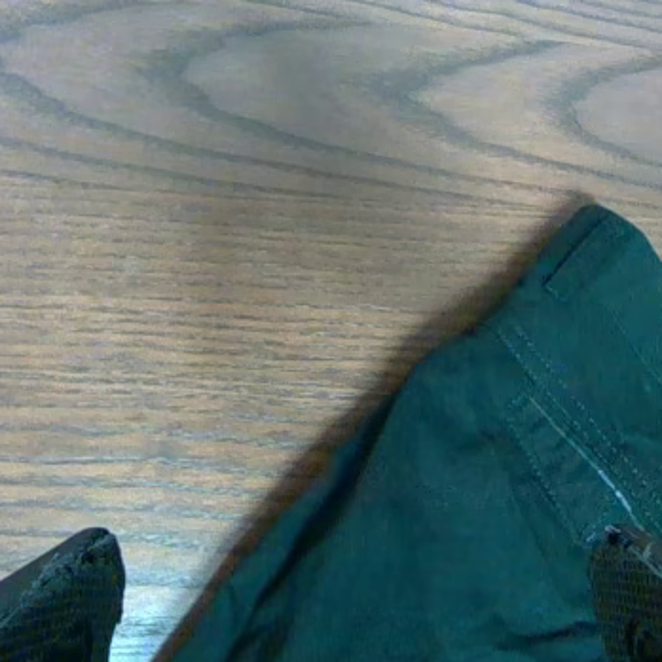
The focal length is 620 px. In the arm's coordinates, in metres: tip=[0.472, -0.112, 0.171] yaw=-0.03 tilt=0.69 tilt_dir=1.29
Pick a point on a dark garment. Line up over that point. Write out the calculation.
Dark garment: pixel (575, 423)
Spot straight below the gripper: (269, 503)
Offset right in the image ≈ 0.139 m
Offset up in the image ≈ 0.037 m
Image right, in the arm's axes = (cos(yaw), sin(yaw)) = (cos(-0.03), sin(-0.03)) = (1.000, -0.030)
Image up, in the arm's axes = (-sin(yaw), cos(yaw)) = (0.030, 1.000)
Move = offset right · image right + offset up · image up = 0.139 · (1.000, -0.030) + 0.037 · (0.030, 1.000) = (0.140, 0.033) m
Goal = tip + move = (0.472, -0.112) + (0.140, 0.033) = (0.612, -0.079) m
Distance to move = √(0.140² + 0.033²) = 0.144 m
Lined up before the move (within 0.02 m)? 0.144 ≥ 0.02, so no
